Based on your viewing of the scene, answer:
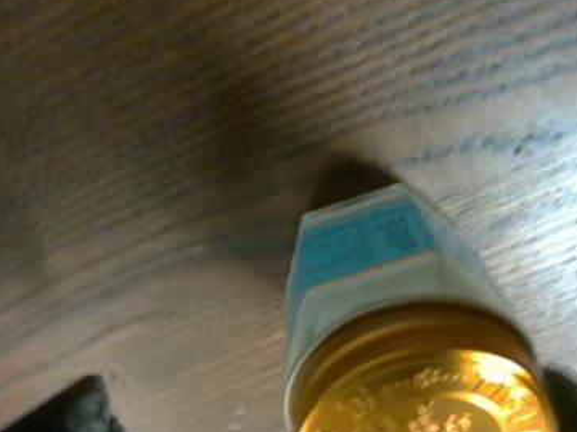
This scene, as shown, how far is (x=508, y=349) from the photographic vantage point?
7.4 cm

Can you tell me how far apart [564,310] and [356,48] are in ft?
0.275

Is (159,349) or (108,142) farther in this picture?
(159,349)

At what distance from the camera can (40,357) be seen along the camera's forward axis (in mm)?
132

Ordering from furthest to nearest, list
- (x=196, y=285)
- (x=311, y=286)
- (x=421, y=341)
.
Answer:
(x=196, y=285) > (x=311, y=286) > (x=421, y=341)

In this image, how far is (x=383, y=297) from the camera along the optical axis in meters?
0.080

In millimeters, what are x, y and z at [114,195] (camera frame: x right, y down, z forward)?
(-37, -4, 113)

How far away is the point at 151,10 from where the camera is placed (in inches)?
3.79

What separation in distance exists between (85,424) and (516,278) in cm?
9.7

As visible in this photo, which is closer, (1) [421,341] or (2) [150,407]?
(1) [421,341]

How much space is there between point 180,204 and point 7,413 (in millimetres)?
81

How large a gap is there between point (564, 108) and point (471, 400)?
2.59 inches

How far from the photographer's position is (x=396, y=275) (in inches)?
3.30

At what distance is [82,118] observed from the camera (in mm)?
105

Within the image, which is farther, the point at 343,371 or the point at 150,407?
the point at 150,407

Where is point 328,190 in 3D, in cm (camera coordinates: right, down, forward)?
(0.9, -0.6, 11.3)

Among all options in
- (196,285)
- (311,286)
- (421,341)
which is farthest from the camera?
(196,285)

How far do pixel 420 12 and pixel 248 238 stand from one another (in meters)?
0.059

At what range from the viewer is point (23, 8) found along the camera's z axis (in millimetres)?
96

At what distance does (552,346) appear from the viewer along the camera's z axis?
133 mm

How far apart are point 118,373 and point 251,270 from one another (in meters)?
0.047

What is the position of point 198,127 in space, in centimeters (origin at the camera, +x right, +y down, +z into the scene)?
(-1.8, -1.8, 10.6)

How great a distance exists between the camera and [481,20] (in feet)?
0.320
